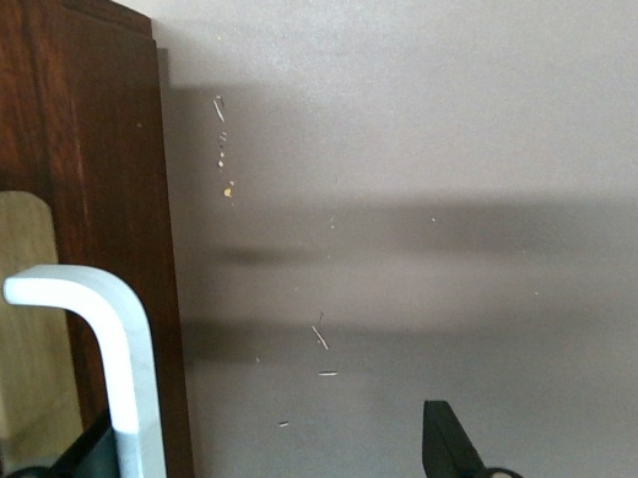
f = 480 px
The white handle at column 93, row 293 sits 7.7cm from the gripper's fingertips.
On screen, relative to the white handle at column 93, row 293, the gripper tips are lower.
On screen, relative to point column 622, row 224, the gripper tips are lower.
